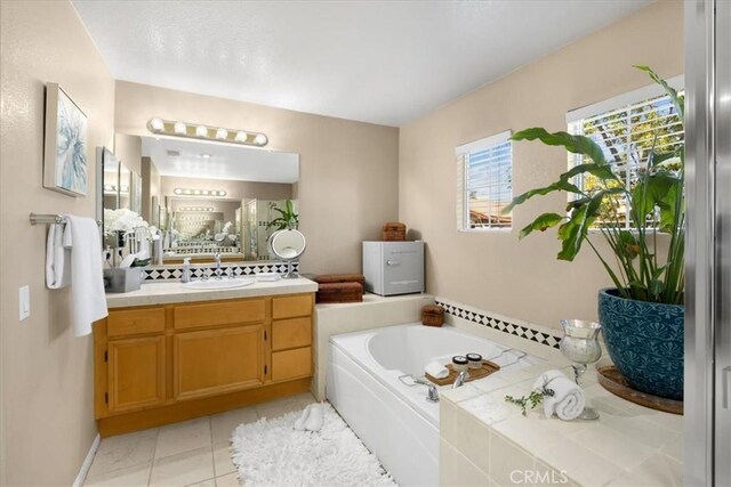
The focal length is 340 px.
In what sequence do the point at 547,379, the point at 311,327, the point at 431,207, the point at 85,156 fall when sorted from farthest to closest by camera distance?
the point at 431,207
the point at 311,327
the point at 85,156
the point at 547,379

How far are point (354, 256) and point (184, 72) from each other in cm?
212

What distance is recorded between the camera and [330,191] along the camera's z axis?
3379 millimetres

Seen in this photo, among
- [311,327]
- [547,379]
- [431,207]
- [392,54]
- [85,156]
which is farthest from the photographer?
[431,207]

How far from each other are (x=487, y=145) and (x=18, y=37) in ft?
8.62

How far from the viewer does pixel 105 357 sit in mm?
2117

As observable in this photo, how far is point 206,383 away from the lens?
238 cm

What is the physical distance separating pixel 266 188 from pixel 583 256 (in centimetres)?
256

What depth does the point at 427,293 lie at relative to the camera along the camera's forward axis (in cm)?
332

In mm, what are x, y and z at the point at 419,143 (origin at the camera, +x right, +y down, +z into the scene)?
(550, -1019, 3402)

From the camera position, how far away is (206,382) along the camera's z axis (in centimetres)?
238

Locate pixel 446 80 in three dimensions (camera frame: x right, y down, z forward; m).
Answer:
(0.62, -1.26, 2.59)

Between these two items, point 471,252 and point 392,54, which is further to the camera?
point 471,252

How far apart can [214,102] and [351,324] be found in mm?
2244

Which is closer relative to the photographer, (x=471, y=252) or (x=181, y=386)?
(x=181, y=386)

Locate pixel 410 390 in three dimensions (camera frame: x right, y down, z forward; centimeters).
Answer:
(24, 79, 181)

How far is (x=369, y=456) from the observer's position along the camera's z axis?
201 centimetres

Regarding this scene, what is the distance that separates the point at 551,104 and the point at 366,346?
2.07 meters

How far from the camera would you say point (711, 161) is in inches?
28.8

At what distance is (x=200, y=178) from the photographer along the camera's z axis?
2.94m

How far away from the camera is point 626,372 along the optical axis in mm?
1334

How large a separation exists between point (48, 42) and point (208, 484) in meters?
2.28
